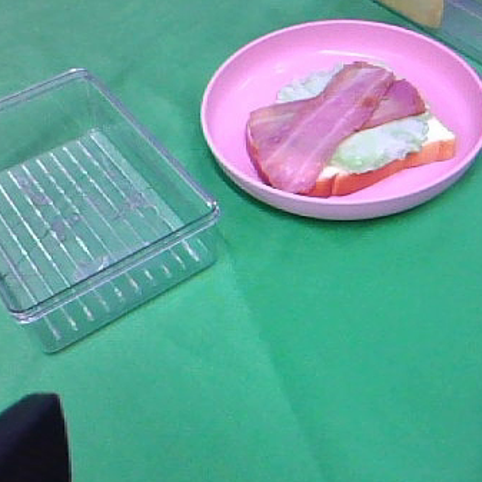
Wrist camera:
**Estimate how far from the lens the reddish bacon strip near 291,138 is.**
0.499 m.

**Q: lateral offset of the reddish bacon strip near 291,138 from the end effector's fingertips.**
Right by 0.006 m.

